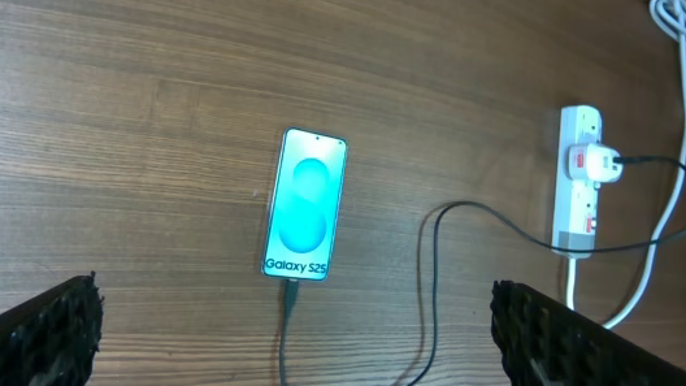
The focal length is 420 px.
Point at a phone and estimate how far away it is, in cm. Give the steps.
Pixel: (302, 218)
Edges: (294, 278), (315, 132)
Span in the image = sqrt((315 - 294)^2 + (278 - 132)^2) = 148 px
True span: about 14.5 cm
Depth = focal length * true span / span in the image = 420 * 14.5 / 148 = 41.1 cm
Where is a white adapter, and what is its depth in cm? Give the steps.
Pixel: (587, 167)
Edges: (584, 248), (593, 107)
Span in the image = sqrt((593 - 584)^2 + (248 - 107)^2) = 141 px
True span: about 19.3 cm
Depth = focal length * true span / span in the image = 420 * 19.3 / 141 = 57.5 cm
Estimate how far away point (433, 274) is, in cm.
48.7
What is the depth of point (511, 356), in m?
0.092
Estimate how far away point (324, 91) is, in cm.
44.3
